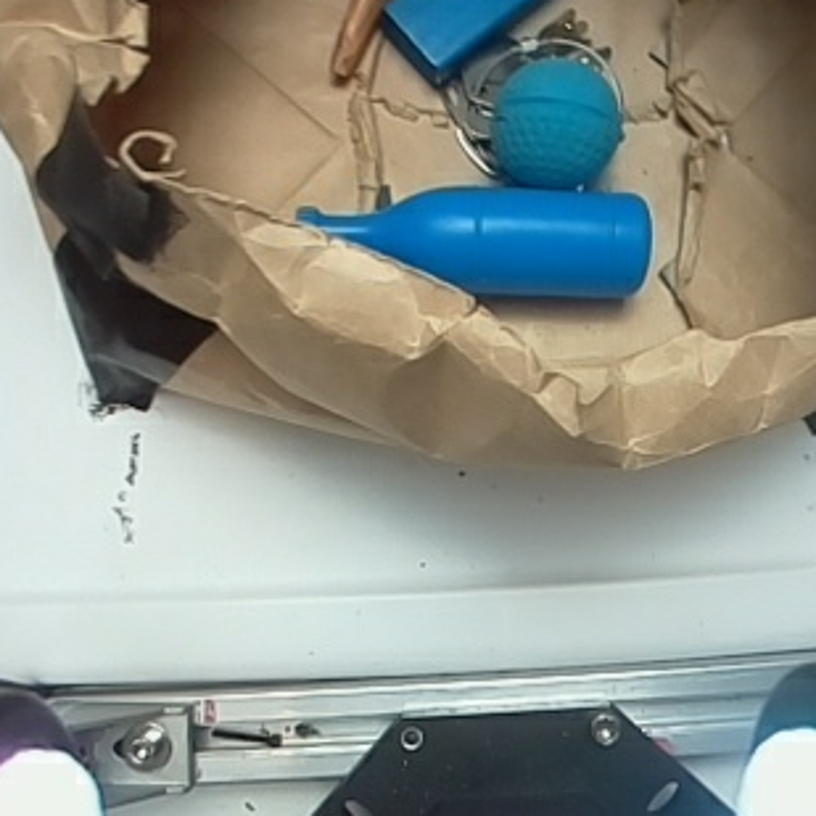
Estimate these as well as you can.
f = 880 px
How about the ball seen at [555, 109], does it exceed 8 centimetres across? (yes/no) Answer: no
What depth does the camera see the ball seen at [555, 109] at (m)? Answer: The ball seen at [555, 109] has a depth from the camera of 0.263 metres.
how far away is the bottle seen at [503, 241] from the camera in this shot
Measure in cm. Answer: The bottle seen at [503, 241] sits 26.9 centimetres from the camera.
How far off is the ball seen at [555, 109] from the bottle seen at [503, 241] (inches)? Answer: The straight-line distance between the bottle seen at [503, 241] and the ball seen at [555, 109] is 1.7 inches.
